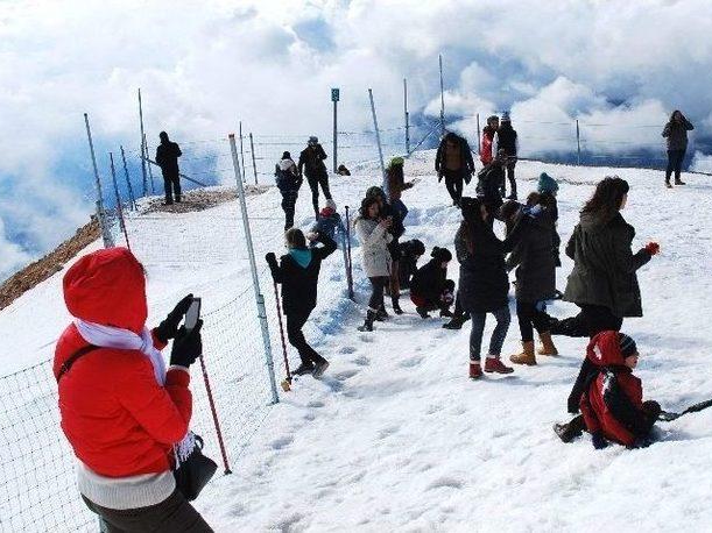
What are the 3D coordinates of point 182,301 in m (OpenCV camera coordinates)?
(-0.79, 0.16, 3.35)

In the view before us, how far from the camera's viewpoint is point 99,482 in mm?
3031

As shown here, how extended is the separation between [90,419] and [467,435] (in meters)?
3.59

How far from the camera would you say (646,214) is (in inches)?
540

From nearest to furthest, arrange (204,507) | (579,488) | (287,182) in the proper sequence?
(579,488) < (204,507) < (287,182)

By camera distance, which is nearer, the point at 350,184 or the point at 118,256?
the point at 118,256

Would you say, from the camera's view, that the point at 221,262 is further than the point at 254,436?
Yes

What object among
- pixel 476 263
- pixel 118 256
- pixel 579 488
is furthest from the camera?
pixel 476 263

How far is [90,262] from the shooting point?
278 centimetres

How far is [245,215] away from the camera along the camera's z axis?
268 inches

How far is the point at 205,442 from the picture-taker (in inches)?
263

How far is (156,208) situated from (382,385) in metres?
13.2

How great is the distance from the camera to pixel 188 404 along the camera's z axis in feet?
9.94

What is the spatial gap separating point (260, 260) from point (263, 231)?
2433 mm

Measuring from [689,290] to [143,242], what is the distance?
11591 millimetres

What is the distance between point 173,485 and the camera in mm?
3113

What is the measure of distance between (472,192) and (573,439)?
1174 cm

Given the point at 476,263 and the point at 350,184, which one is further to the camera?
the point at 350,184

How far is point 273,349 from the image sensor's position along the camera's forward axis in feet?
29.9

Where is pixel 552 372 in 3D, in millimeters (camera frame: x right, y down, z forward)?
(1801, 975, 6704)

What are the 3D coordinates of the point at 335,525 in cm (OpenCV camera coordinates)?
(-14, 172, 486)

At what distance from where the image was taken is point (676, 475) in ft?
12.5

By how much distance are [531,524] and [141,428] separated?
2.21 m
